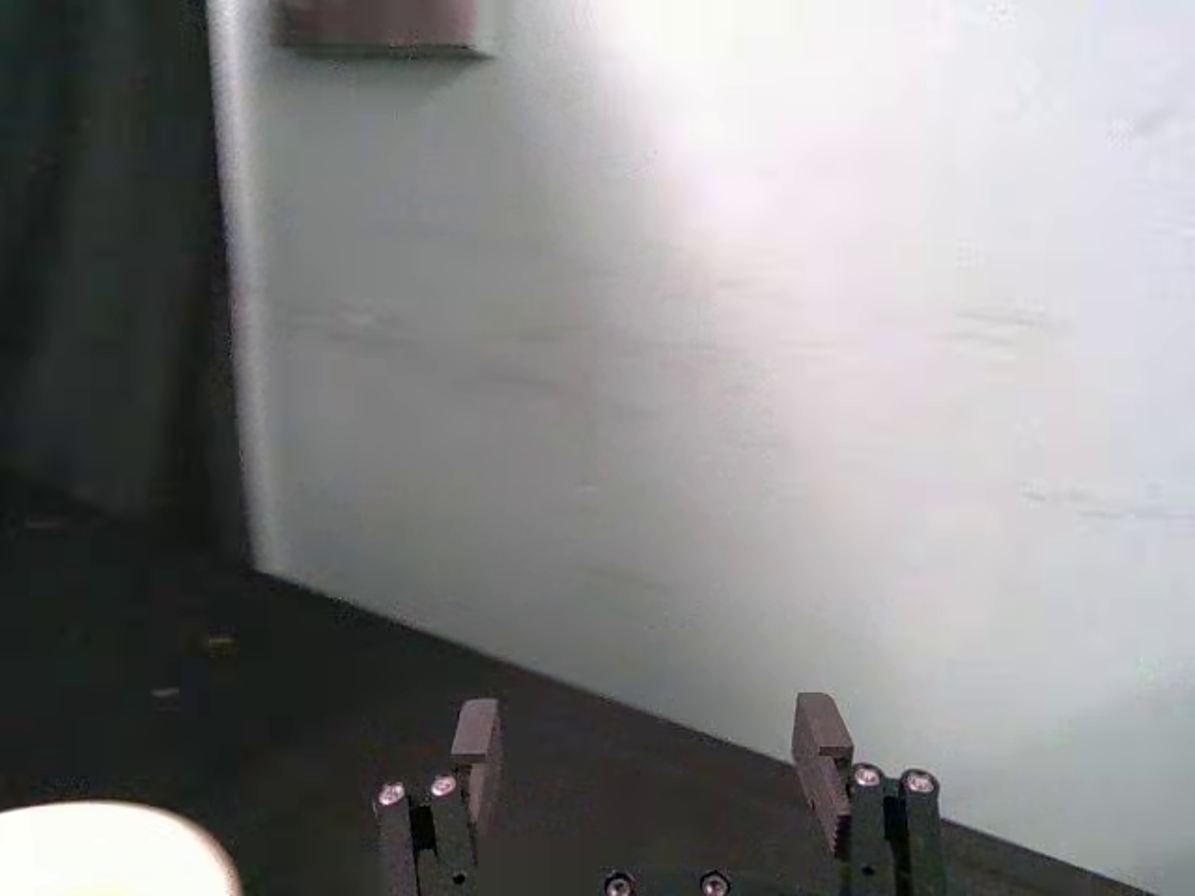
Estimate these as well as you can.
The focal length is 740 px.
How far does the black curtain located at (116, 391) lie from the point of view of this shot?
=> 853 mm
